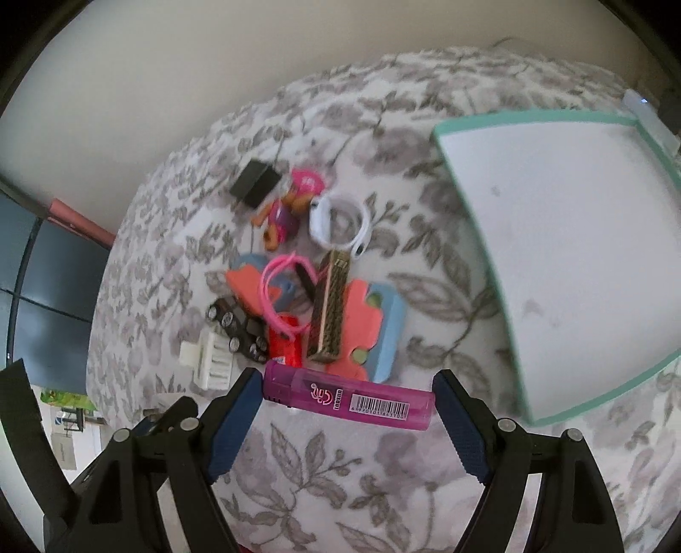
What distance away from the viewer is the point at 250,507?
0.173 meters

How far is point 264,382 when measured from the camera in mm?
115

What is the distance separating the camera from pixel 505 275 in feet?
0.505

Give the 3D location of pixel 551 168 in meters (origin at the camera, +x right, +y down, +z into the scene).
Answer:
(0.179, -0.114, 0.153)

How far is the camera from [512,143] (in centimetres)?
17.2

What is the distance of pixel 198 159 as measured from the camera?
0.404 m

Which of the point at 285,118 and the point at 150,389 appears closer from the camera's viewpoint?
the point at 150,389

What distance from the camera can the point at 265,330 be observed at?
209mm

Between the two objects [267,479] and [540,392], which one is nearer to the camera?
[540,392]

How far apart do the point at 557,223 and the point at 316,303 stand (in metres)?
0.193

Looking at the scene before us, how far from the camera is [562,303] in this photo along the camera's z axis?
0.132 m

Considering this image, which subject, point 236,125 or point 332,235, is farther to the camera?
point 236,125

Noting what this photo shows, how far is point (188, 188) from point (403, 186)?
1.271 feet

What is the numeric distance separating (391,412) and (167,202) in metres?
0.533

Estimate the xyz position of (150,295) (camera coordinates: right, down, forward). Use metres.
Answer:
(-0.305, -0.007, 0.326)

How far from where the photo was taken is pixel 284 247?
236mm

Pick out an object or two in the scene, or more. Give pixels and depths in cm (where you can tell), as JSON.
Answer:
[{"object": "teal-rimmed tray", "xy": [485, 236]}, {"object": "purple lighter", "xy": [347, 397], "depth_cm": 11.1}]

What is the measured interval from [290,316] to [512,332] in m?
0.153
